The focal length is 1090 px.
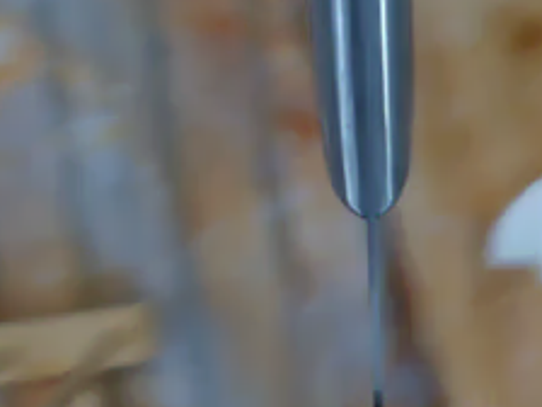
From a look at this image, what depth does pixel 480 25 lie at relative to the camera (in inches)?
15.63

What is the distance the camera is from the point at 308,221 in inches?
17.08

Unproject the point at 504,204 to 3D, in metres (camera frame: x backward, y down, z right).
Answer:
(-0.406, 0.001, 0.088)

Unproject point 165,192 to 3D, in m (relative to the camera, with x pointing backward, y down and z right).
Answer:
(-0.439, -0.004, -0.041)

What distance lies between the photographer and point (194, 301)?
1.458 feet

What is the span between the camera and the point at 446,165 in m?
0.407

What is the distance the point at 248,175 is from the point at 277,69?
4.4 cm

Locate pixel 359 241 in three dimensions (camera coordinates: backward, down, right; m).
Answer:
(-0.433, 0.015, 0.035)

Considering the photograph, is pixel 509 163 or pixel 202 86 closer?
pixel 509 163

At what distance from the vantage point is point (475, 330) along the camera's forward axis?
41.5 centimetres

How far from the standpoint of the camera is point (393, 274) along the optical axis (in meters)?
0.433

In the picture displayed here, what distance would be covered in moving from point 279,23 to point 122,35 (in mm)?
61

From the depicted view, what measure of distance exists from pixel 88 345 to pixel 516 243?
0.169 meters

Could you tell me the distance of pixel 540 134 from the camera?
1.313 feet

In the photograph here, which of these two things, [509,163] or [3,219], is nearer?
[509,163]

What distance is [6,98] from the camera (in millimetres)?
440

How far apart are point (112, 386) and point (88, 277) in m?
0.045

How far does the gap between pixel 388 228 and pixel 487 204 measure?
4.2cm

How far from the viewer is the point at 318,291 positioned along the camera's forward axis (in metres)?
0.438

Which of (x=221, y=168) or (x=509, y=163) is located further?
(x=221, y=168)

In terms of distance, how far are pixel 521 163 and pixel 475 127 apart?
0.87 inches
